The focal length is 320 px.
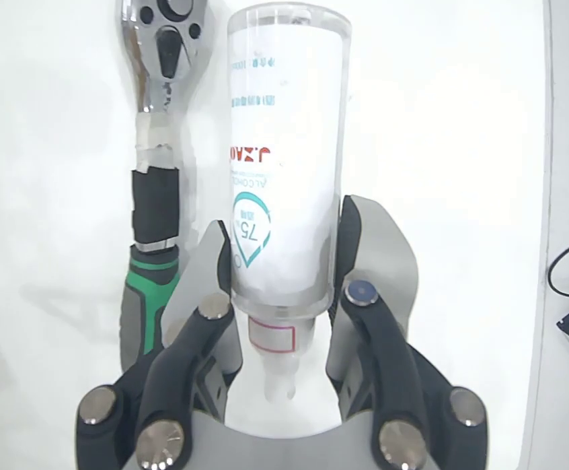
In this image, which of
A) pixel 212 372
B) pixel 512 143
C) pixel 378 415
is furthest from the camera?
pixel 512 143

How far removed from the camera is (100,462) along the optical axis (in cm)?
6.3

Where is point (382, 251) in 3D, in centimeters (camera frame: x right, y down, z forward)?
(2.9, 0.6, 9.7)

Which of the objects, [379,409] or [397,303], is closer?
[379,409]

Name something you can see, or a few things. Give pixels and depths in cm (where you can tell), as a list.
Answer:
- clear bottle (286,110)
- ratchet wrench (153,157): 13.8 cm

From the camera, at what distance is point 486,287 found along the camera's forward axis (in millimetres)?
182

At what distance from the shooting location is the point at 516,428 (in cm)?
22.0

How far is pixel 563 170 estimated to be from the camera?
727mm

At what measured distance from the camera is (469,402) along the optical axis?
69 millimetres

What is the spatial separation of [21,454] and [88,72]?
0.26 meters

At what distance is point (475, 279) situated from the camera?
18.0 cm

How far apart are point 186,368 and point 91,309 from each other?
14.3cm

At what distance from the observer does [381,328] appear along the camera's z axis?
79 mm

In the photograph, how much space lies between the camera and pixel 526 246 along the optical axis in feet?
0.57

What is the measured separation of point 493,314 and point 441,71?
0.14 metres

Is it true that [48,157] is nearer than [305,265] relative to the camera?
No

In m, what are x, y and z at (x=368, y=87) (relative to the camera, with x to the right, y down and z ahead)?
(0.038, -0.067, 0.144)
